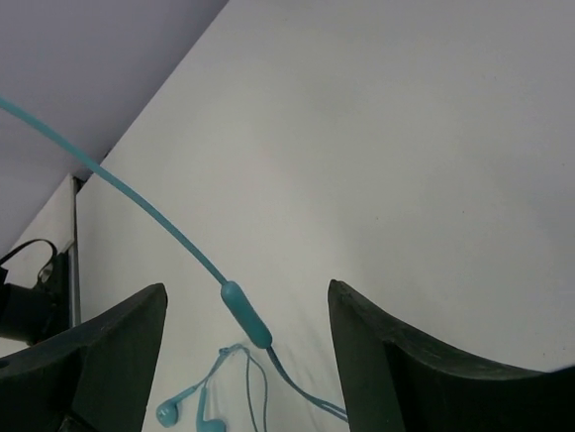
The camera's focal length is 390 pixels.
Prompt: How far would the fingers have to move in a straight line to touch the light blue ear cup at (211, 430)?
Response: 145 millimeters

